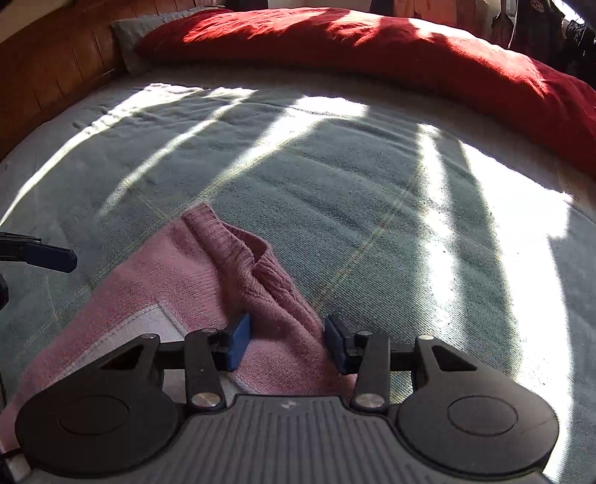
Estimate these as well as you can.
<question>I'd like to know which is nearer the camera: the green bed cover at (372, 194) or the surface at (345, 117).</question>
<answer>The green bed cover at (372, 194) is nearer the lens.</answer>
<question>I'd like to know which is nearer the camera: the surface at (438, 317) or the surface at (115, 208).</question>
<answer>The surface at (438, 317) is nearer the lens.</answer>
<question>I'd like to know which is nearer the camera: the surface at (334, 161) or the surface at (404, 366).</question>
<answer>The surface at (404, 366) is nearer the lens.</answer>
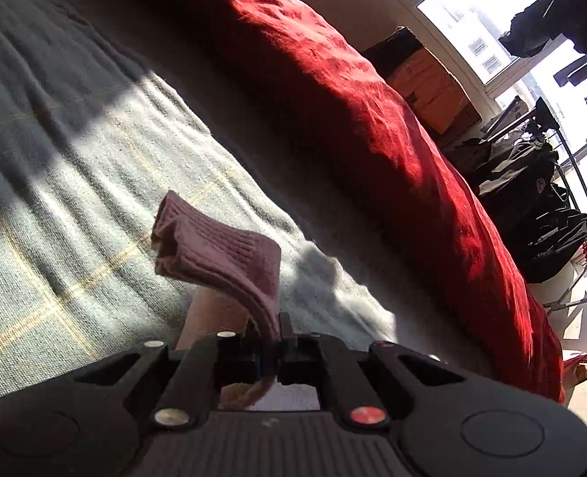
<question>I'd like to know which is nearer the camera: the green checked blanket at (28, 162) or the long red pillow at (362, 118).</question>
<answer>The green checked blanket is nearer the lens.</answer>
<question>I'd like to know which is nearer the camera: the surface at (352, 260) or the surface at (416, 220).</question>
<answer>The surface at (352, 260) is nearer the lens.</answer>
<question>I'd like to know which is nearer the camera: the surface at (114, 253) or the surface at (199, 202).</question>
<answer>The surface at (114, 253) is nearer the lens.</answer>
